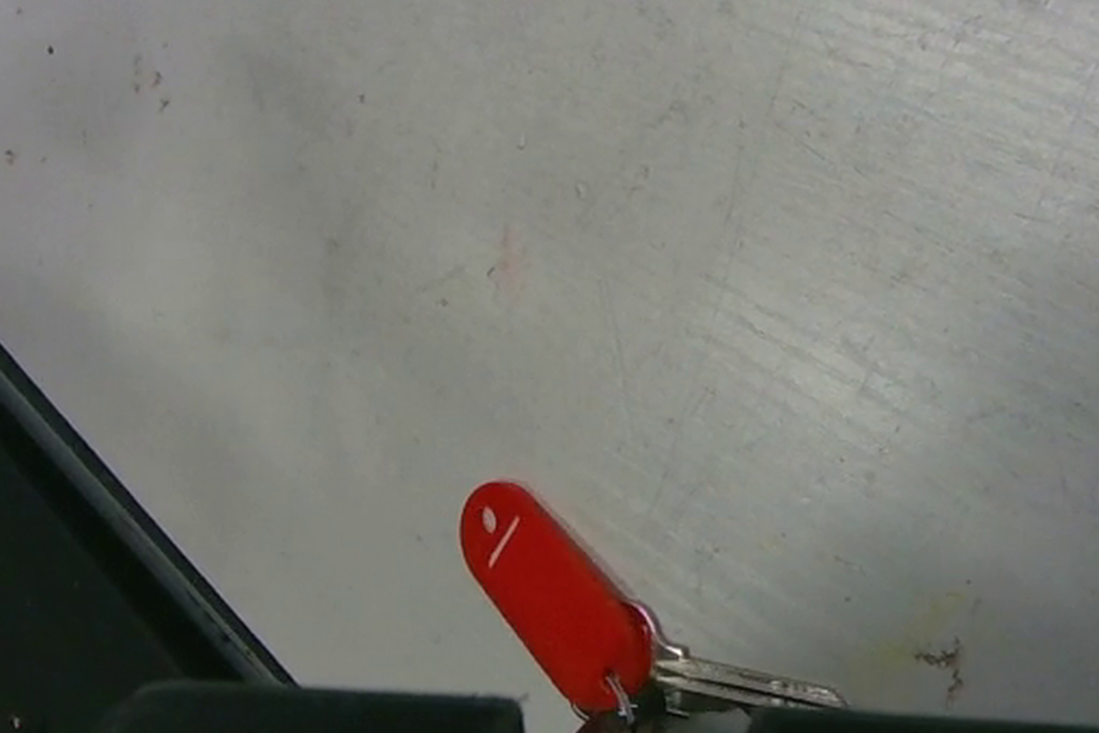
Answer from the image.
the red tag at (578, 624) real-world length = 4.7 cm.
